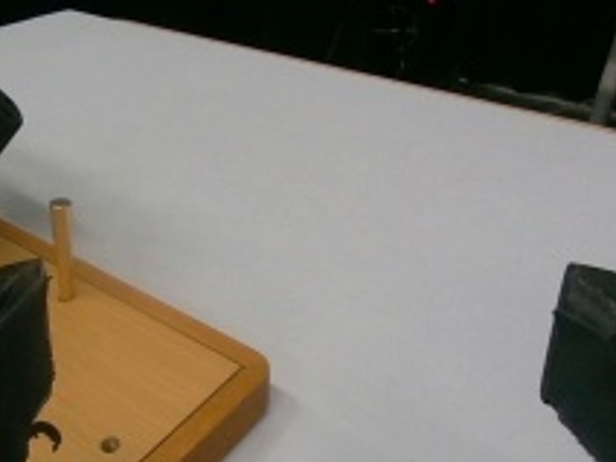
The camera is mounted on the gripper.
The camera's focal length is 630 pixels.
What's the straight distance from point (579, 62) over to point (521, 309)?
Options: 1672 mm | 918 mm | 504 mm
1672 mm
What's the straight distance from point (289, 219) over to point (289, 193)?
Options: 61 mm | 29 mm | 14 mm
29 mm
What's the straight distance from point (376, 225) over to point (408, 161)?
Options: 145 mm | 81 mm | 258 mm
81 mm
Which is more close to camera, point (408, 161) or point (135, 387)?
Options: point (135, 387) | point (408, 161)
point (135, 387)
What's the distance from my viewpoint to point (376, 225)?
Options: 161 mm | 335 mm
335 mm
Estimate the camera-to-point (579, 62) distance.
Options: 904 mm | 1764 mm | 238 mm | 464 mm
1764 mm
